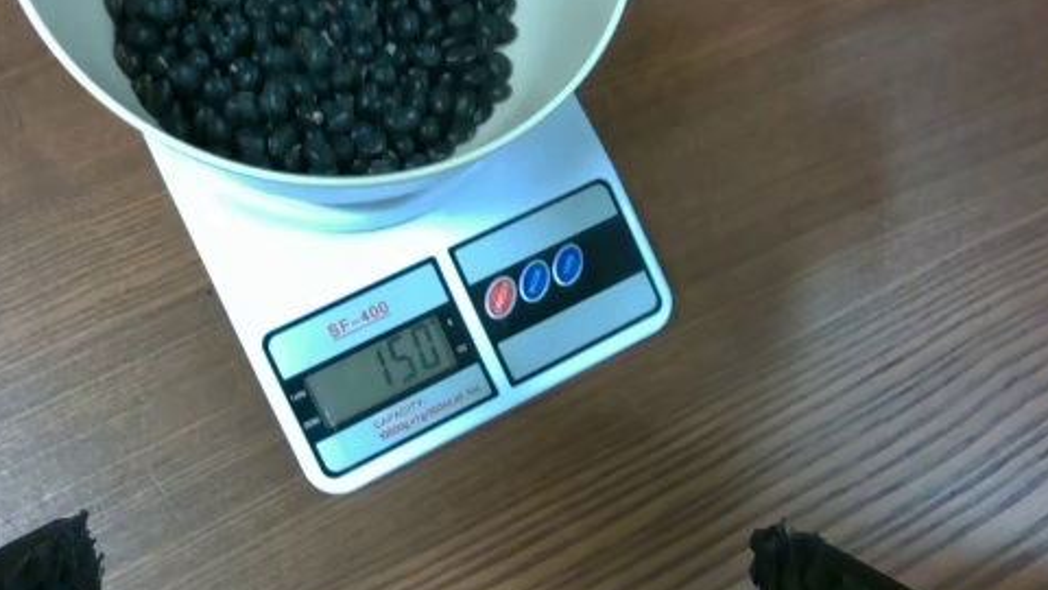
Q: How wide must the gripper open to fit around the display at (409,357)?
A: The true width of the display at (409,357) is 2.0 cm.
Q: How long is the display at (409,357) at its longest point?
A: Judging from the image, the display at (409,357) is about 5.1 cm long.
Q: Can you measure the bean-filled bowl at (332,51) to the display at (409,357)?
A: The segment joining the bean-filled bowl at (332,51) and the display at (409,357) has a length of 10.7 cm.
